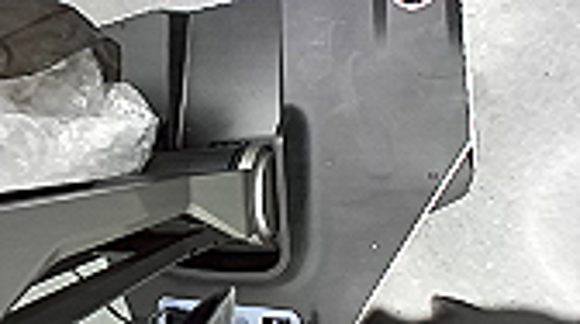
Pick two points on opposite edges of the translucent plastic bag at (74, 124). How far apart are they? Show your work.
Actual size ≈ 12.0 cm
Endpoints: (65, 60), (82, 176)
Size in the image = √((82 − 65)² + (176 − 60)²) = 117 px
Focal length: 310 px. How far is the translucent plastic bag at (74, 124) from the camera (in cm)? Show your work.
Depth = focal length × actual size / size in the image = 310 × 12.0 / 117 = 31.8 cm
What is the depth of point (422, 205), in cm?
35.8
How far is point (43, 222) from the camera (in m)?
0.16
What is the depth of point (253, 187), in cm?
32.5
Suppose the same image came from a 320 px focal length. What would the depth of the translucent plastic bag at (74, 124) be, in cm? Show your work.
Depth = focal length × actual size / size in the image = 320 × 12.0 / 117 = 32.8 cm
